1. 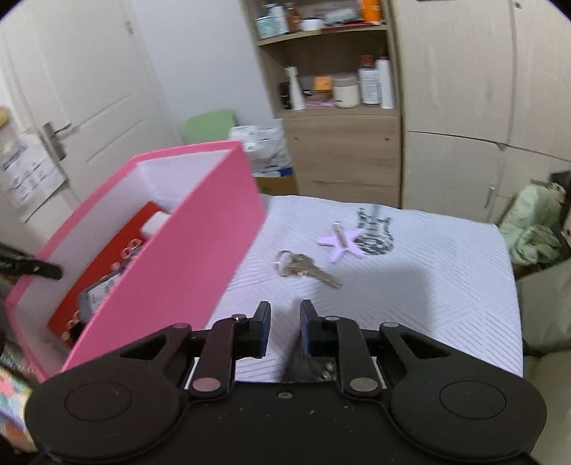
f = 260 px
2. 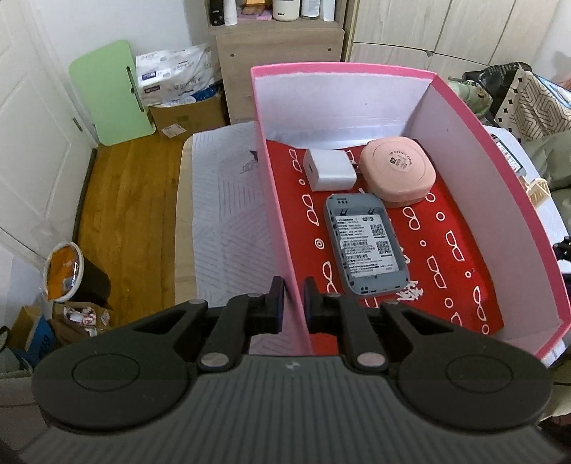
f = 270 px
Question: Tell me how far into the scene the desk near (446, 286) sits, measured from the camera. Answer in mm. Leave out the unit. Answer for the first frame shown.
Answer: 220

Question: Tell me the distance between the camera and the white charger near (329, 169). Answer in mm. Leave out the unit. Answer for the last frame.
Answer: 250

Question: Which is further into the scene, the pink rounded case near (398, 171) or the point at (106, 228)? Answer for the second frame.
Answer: point at (106, 228)

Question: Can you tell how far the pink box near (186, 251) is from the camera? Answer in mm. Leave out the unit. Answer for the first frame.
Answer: 207

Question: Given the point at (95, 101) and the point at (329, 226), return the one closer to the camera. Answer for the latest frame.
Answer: point at (329, 226)

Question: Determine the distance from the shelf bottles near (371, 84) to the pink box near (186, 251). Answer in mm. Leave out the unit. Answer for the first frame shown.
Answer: 909

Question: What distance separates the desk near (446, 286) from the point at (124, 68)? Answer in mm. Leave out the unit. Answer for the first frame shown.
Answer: 1721

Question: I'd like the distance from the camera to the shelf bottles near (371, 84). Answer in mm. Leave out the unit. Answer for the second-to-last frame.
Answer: 784

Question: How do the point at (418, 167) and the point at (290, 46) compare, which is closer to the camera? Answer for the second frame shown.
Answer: point at (418, 167)

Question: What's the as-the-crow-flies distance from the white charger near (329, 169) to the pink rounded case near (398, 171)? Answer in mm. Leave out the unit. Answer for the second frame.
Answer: 71

